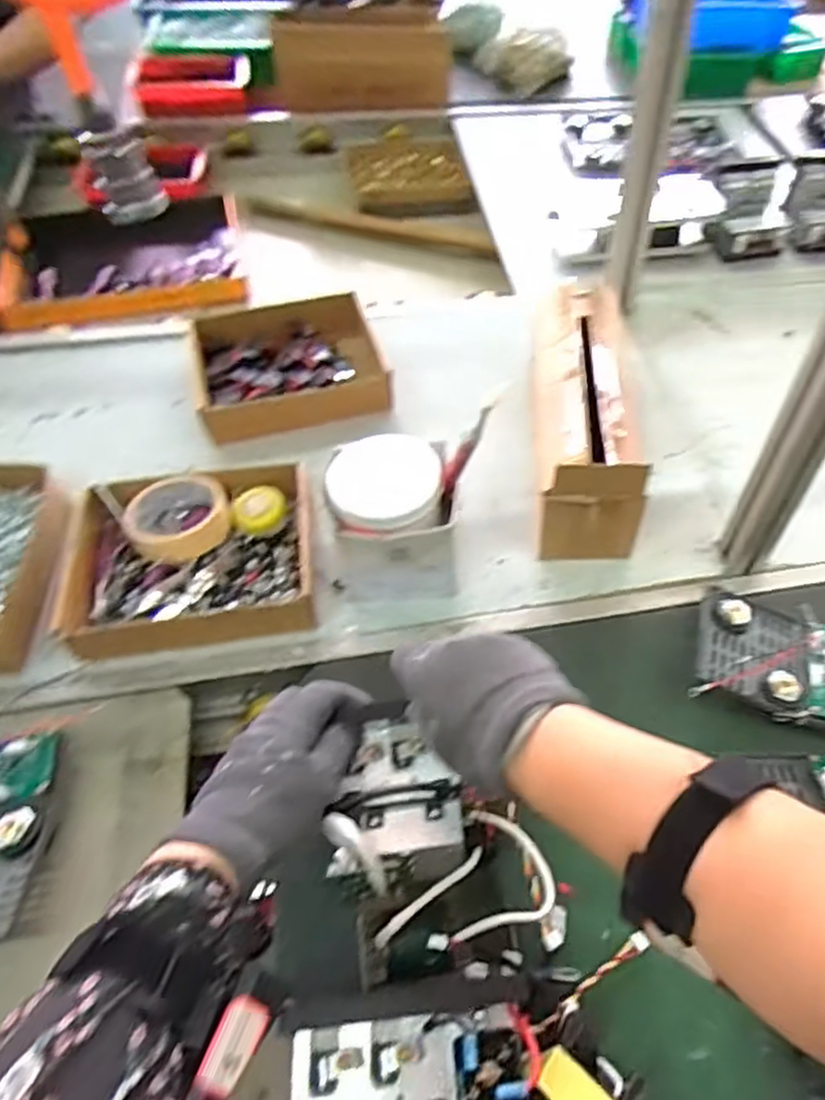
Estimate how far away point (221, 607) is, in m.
0.67
